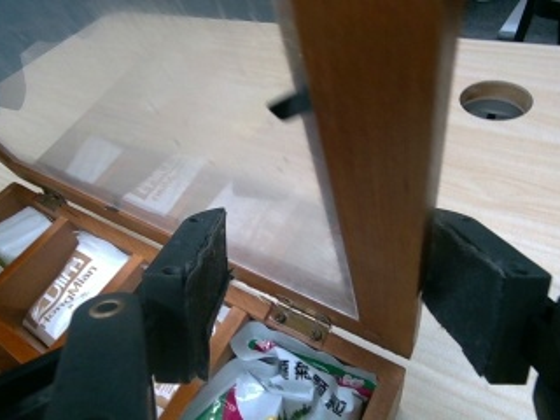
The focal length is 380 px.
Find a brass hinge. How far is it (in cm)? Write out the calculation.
Position in the image: (307, 324)
Opposite edges: (271, 308), (328, 335)
Size in pixels = √((328 - 271)² + (335 - 308)²) = 63 px
True size ≈ 2.5 cm
Distance from the camera = focal length × true size / size in pixels = 380 × 2.5 / 63 = 15.1 cm
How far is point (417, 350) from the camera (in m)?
0.184
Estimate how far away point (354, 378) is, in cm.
13.8
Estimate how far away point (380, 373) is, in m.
0.131
